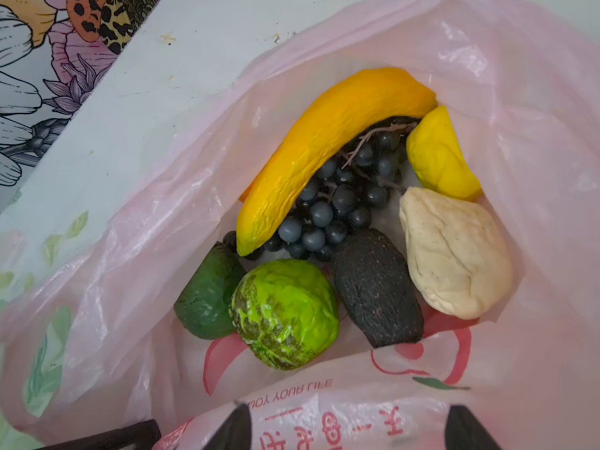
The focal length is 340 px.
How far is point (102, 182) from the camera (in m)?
0.353
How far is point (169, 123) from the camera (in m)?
0.359
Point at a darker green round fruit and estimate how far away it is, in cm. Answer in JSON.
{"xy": [204, 299], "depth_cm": 24.2}
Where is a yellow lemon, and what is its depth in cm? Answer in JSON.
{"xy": [437, 162], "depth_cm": 22.2}
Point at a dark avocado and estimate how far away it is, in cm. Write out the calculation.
Pixel: (374, 283)
Endpoints: (343, 301), (410, 278)
Size in pixels = √((410 − 343)² + (301 − 278)²) = 71 px
Physical size ≈ 4.7 cm
Distance = focal length × physical size / size in pixels = 340 × 4.7 / 71 = 22.5 cm
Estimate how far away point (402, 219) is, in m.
0.225
